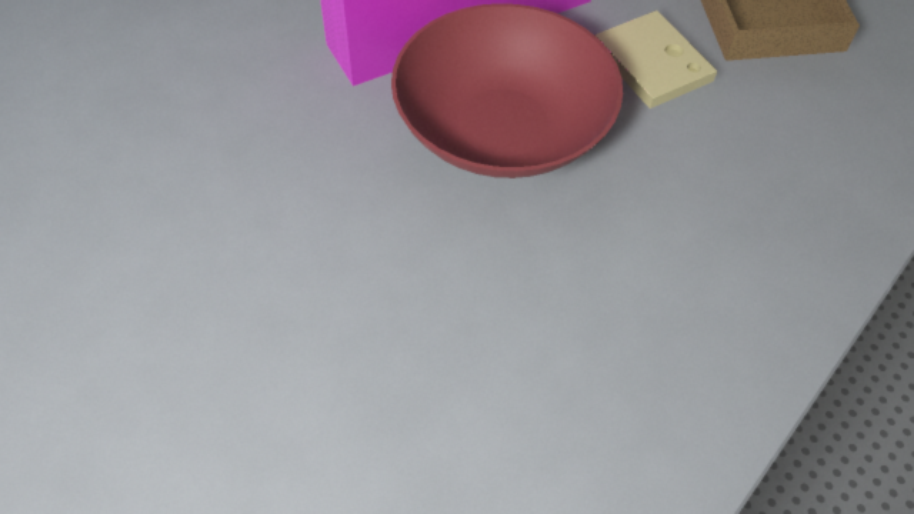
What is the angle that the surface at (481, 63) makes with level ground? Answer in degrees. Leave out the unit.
38

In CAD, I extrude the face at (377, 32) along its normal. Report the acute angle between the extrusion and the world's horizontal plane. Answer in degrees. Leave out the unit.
0

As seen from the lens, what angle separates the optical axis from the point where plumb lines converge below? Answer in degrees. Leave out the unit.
34

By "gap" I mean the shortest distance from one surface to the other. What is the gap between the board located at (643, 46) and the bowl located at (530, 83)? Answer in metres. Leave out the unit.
0.04

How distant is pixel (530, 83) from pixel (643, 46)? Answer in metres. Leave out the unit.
0.09

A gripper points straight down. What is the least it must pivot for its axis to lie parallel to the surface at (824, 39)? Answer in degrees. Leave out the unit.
0

